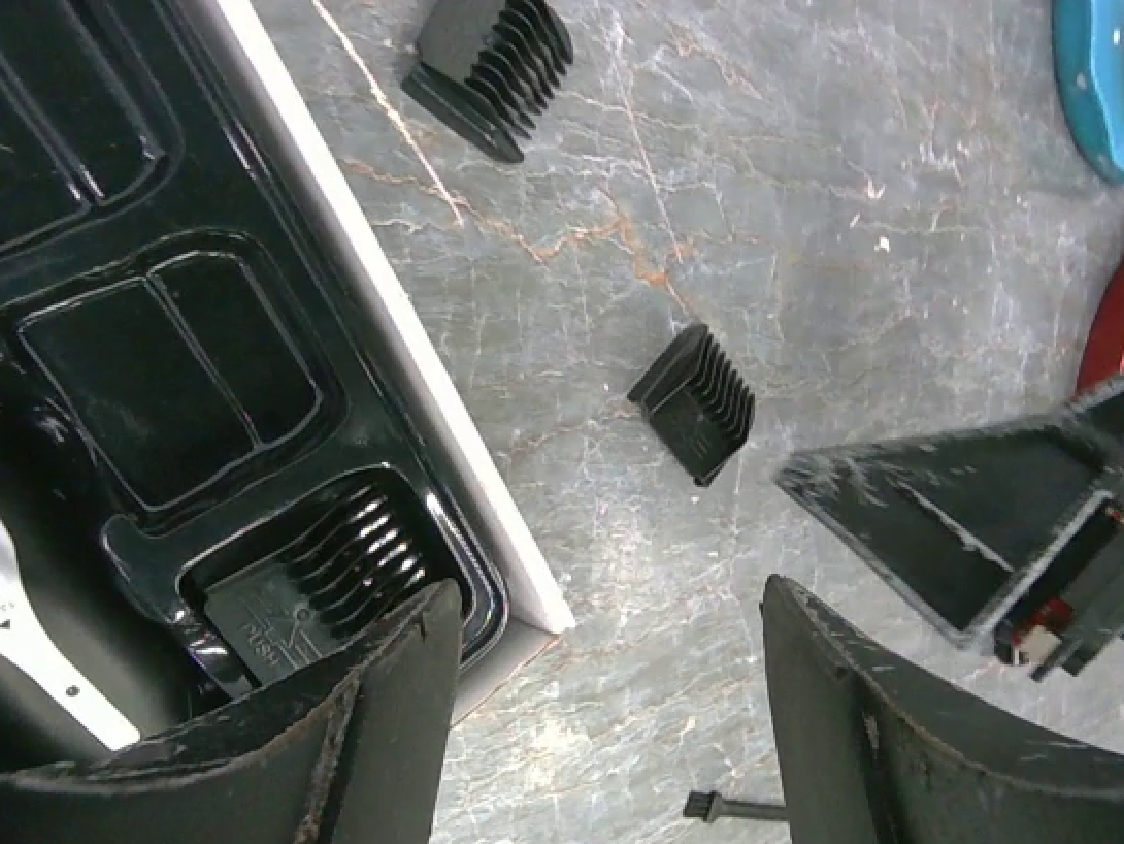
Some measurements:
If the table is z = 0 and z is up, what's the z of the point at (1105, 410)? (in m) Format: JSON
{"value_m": 0.150}
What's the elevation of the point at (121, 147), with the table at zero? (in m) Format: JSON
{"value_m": 0.043}
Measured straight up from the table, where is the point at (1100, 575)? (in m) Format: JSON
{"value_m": 0.148}
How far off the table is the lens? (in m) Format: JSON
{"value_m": 0.244}
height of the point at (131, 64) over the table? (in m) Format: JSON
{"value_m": 0.051}
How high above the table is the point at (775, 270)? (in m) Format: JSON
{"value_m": 0.000}
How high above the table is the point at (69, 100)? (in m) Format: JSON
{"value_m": 0.042}
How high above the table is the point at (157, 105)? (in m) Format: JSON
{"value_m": 0.051}
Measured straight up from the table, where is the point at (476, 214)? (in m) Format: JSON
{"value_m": 0.000}
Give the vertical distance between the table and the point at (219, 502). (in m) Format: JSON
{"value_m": 0.051}
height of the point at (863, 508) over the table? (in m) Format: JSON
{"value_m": 0.093}
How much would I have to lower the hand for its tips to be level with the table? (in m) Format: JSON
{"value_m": 0.126}
